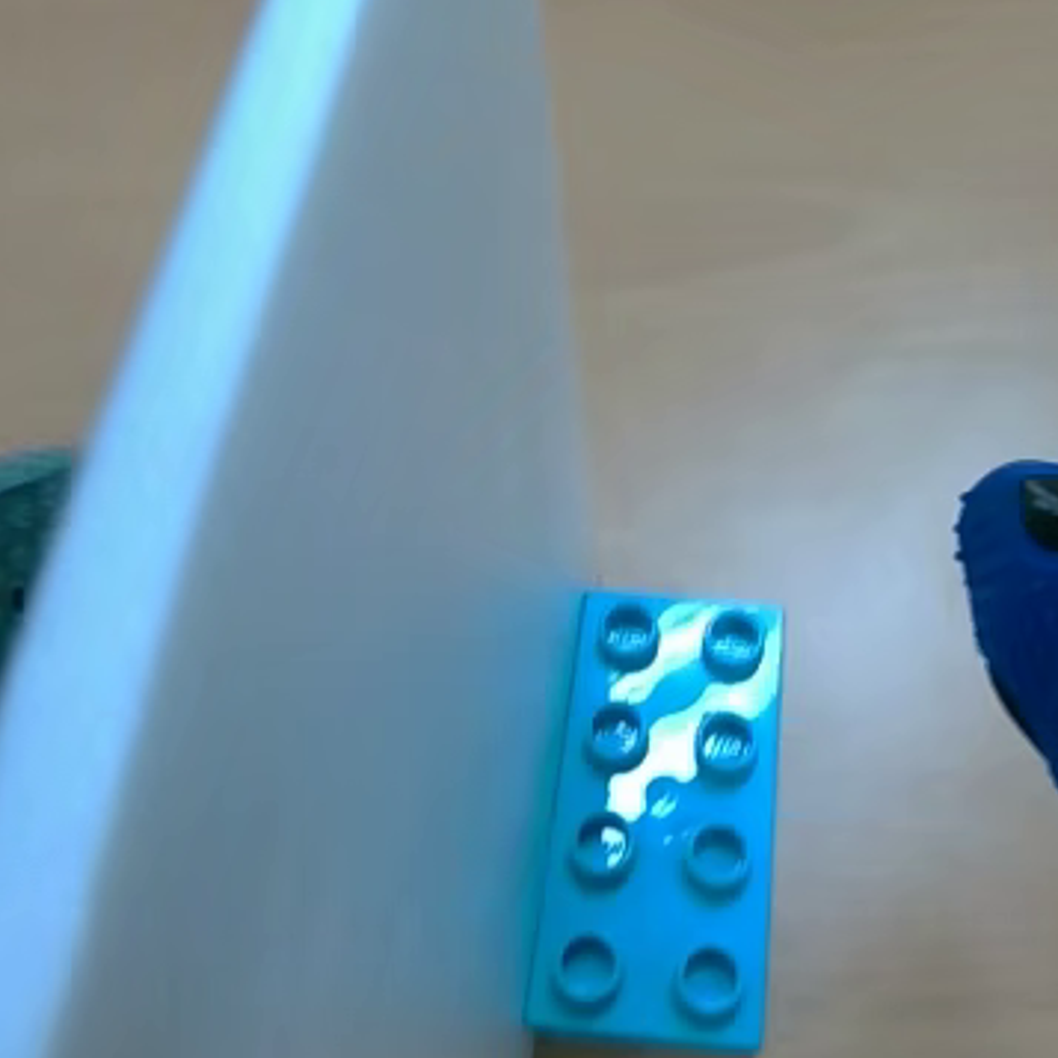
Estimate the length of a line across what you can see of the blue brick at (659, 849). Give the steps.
Physical size ≈ 6.6 cm
Edge pixels: (643, 1043), (680, 600)
Size in the image = √((680 − 643)² + (1043 − 600)²) = 445 px
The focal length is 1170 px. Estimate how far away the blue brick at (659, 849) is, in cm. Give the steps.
Distance = focal length × physical size / size in the image = 1170 × 6.6 / 445 = 17.4 cm
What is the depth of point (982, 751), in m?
0.206
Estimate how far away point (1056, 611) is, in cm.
10.4
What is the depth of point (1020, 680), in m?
0.112
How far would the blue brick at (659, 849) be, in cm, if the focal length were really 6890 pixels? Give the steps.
Distance = focal length × physical size / size in the image = 6890 × 6.6 / 445 = 102.2 cm
